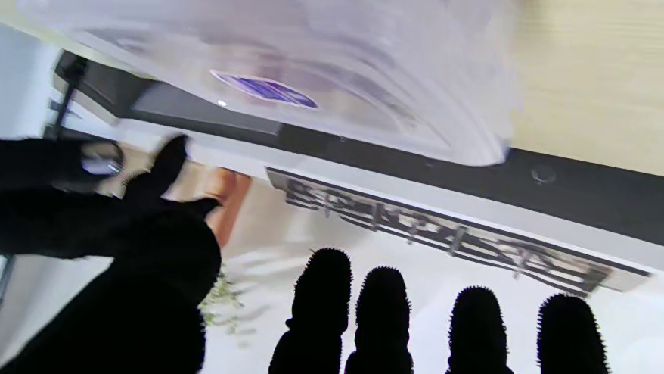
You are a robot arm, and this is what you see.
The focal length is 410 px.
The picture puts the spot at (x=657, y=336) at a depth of 370 mm.
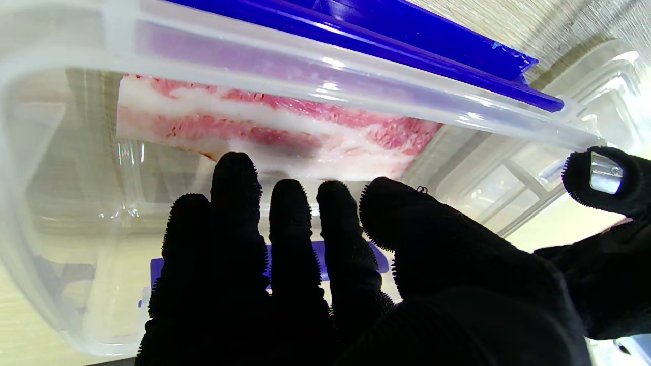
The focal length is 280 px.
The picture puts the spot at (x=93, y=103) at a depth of 104 mm.
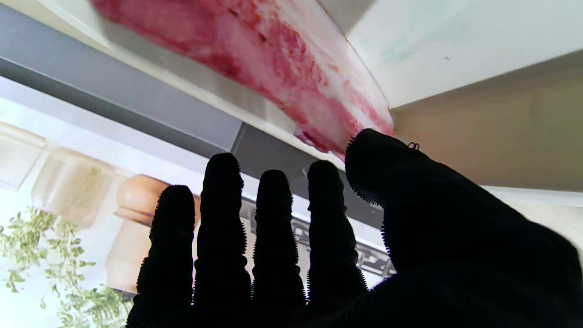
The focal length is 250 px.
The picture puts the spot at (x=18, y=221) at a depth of 283 mm.
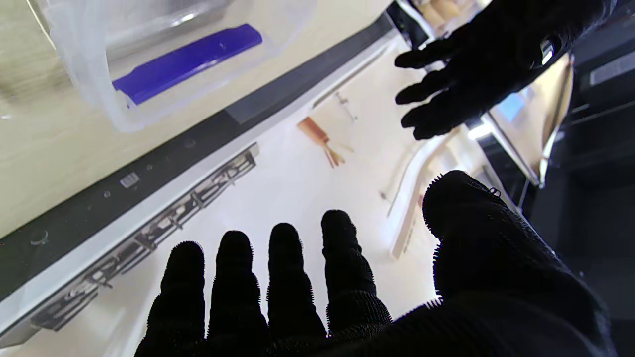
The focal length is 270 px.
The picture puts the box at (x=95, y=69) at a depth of 132 mm.
